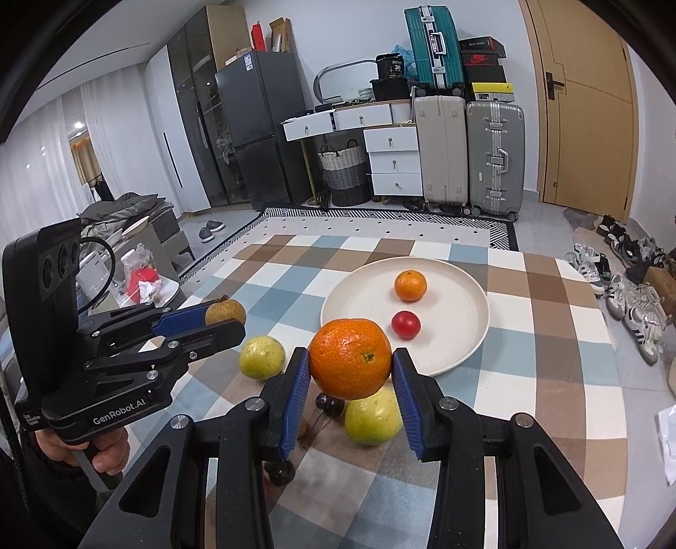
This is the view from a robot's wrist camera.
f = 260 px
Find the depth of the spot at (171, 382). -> 11 centimeters or so.
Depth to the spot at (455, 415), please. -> It's roughly 7 centimeters from the lens.
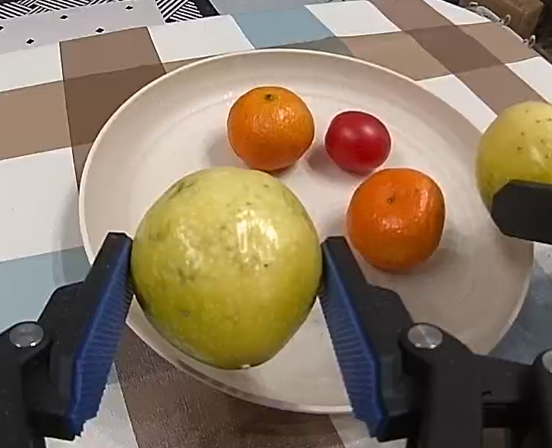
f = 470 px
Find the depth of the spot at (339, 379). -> 16 centimeters or so.
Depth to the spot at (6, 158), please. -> It's roughly 21 centimeters from the lens.
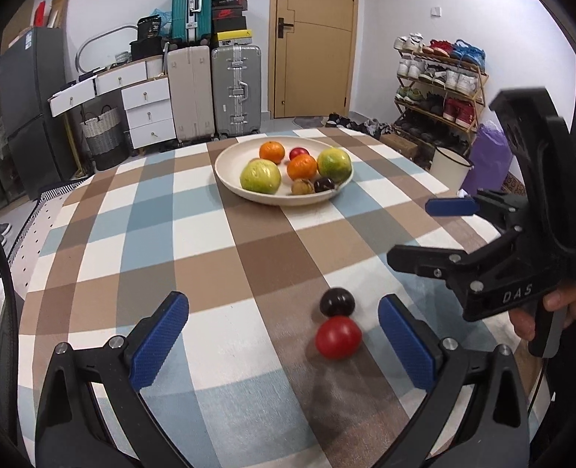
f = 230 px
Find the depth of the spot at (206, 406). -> 12 centimeters or so.
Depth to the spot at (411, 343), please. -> It's roughly 7 centimeters from the lens.
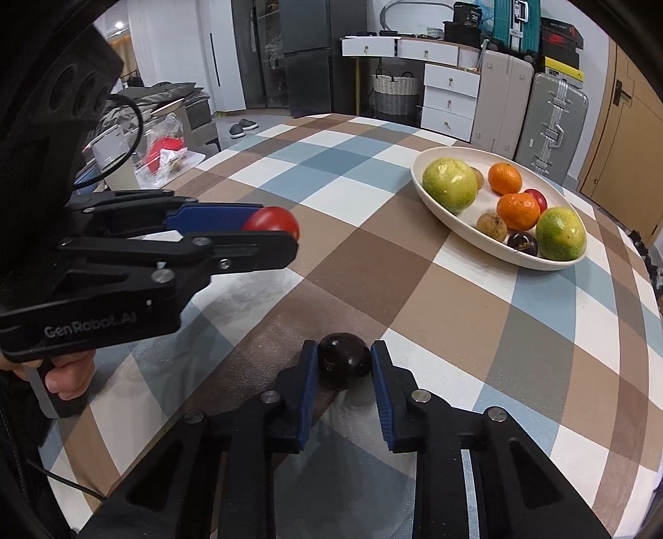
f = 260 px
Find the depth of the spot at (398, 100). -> 135 centimeters or so.
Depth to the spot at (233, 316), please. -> It's roughly 15 centimeters from the lens.
